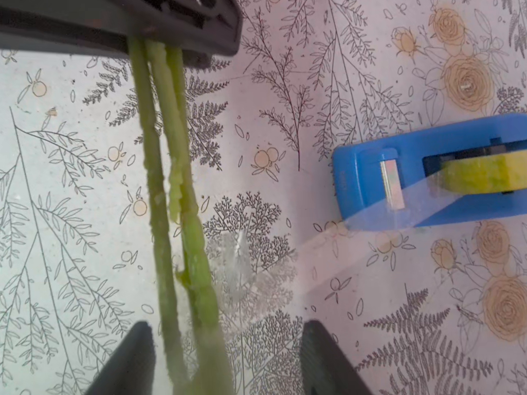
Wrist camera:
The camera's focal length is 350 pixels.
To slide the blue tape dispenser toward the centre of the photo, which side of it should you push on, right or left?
right
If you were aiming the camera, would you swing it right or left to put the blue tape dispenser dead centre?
right
